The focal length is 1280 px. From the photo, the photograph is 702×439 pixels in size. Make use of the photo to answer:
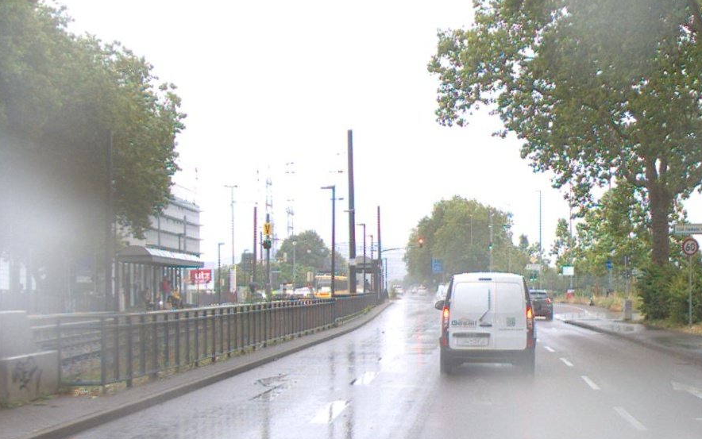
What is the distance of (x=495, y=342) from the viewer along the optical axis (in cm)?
2210

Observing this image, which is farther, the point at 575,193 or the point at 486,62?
the point at 575,193

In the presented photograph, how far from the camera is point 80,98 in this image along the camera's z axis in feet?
243

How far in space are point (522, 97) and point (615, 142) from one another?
389 inches

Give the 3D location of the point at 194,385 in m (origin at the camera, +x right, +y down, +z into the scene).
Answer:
(-2.12, 2.16, 17.74)

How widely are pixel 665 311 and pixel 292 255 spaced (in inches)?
581

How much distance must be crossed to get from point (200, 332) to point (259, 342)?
6608mm

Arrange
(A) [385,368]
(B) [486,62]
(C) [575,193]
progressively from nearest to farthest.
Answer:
(A) [385,368]
(B) [486,62]
(C) [575,193]

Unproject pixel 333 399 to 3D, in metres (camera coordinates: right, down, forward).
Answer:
(-0.20, 2.05, 15.36)

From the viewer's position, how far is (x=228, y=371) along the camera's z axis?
2103 cm

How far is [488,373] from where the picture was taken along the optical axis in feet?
71.2

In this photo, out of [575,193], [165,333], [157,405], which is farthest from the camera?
[575,193]

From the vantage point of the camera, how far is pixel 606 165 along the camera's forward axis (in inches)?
2334

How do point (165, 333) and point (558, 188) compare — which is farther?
point (558, 188)

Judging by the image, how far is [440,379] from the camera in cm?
1964

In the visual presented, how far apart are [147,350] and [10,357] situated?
14.0 feet

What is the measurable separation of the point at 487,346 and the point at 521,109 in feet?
89.3

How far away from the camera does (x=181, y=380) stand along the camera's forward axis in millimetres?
18265

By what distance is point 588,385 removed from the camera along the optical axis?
62.3ft

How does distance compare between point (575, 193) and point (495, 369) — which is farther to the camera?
point (575, 193)

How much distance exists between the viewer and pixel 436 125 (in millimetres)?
53073

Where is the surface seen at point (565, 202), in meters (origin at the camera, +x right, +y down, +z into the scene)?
(9.89, -0.77, 58.60)

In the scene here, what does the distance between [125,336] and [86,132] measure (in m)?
58.2
